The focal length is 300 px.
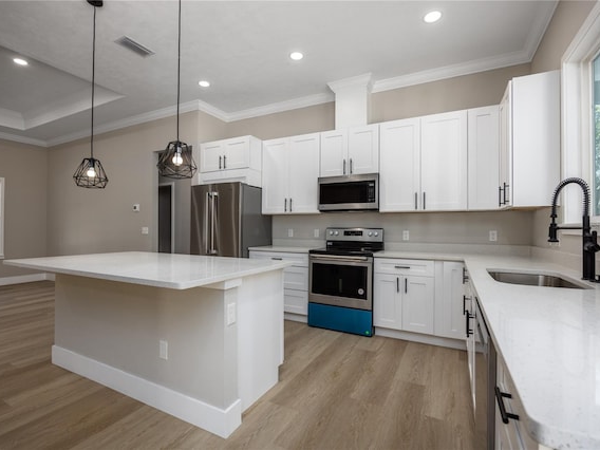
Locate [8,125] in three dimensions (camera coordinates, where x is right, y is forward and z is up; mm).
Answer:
(-5289, 5288, 1812)

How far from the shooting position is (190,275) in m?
1.62

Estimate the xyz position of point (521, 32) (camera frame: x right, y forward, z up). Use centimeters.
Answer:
(205, 284, 179)

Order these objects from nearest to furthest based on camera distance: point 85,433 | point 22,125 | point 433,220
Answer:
point 85,433 < point 433,220 < point 22,125

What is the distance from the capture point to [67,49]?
307 centimetres

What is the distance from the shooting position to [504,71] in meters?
3.27

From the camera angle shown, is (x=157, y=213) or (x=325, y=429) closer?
(x=325, y=429)

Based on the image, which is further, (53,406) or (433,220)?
(433,220)

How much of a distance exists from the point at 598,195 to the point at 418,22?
1975mm

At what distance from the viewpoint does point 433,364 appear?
2625mm

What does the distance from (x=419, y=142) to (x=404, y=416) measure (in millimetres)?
2604

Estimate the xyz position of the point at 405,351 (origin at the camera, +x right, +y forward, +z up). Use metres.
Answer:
(1.00, 2.91, -1.21)

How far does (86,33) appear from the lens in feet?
9.28

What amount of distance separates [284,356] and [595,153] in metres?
2.75

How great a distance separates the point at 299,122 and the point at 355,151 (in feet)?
3.84

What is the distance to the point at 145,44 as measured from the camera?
303 centimetres

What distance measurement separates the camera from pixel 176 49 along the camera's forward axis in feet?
10.2

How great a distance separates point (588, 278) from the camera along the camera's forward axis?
1563 millimetres

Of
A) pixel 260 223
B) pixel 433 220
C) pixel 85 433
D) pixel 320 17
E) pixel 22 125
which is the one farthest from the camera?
pixel 22 125

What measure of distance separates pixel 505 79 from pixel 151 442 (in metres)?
4.39

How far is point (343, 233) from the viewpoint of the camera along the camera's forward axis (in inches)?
152

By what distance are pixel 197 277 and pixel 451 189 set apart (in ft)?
9.00

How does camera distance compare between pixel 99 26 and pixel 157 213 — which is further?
pixel 157 213
